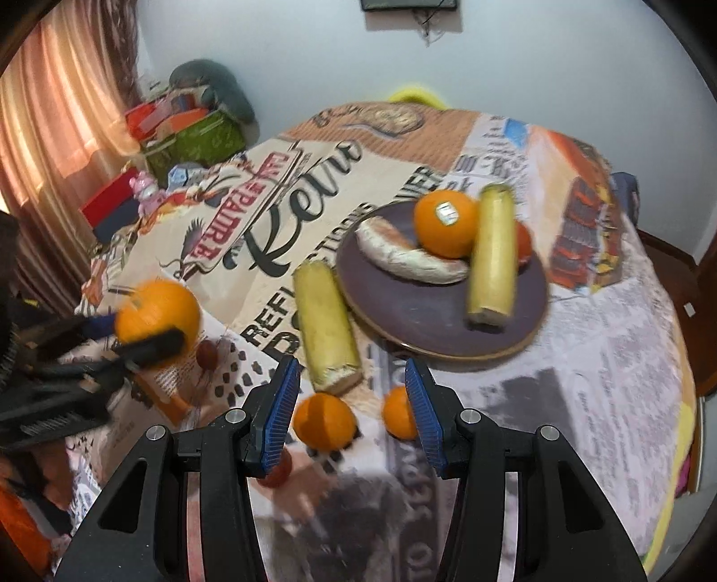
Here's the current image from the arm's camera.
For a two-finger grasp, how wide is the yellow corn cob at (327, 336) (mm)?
Around 34 millimetres, I'd say.
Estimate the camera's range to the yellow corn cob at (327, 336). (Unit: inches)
Roughly 7.2 inches.
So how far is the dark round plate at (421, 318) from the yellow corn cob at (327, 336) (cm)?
approx 7.5 centimetres
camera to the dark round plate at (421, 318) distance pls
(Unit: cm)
About 20.7 centimetres from the camera.
